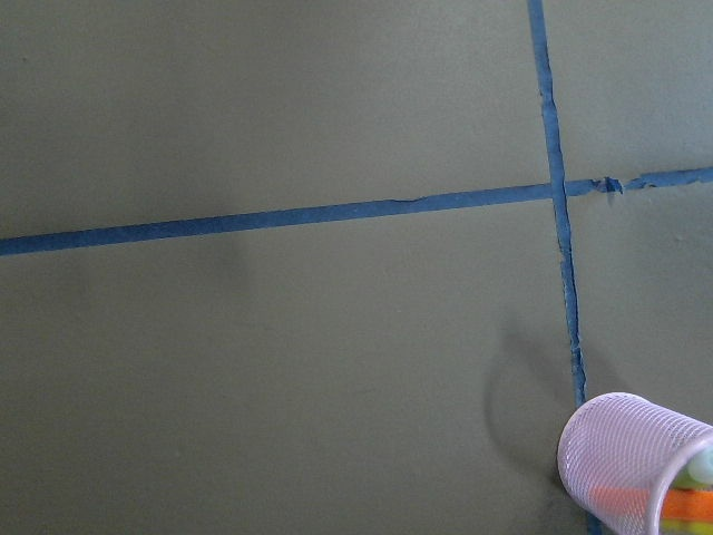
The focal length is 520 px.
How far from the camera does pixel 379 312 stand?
0.330 metres

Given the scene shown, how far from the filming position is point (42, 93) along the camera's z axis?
0.312 meters

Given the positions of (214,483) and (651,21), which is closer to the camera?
(214,483)

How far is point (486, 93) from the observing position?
1.113 ft

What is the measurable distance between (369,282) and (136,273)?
143mm

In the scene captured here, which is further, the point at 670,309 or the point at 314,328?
the point at 670,309

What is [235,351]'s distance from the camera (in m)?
0.321

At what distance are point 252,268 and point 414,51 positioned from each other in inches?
6.84

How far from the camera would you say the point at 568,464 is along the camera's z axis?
0.331m

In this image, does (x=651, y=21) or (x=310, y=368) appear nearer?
(x=310, y=368)

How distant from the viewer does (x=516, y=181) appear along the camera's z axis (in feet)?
1.116

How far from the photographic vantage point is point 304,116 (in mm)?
328

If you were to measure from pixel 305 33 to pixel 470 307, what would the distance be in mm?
204

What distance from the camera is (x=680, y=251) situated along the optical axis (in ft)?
1.152

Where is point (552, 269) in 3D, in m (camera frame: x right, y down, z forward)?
(0.128, -0.001, 0.342)

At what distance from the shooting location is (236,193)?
0.323 meters

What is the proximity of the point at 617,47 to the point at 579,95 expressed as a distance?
0.143 feet

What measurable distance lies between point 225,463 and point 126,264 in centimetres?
13.6

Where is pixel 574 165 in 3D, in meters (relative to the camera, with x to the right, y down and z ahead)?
(0.144, -0.070, 0.344)

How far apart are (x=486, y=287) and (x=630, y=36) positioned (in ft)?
0.649

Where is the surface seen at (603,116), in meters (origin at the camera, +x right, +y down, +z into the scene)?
(0.165, -0.103, 0.347)
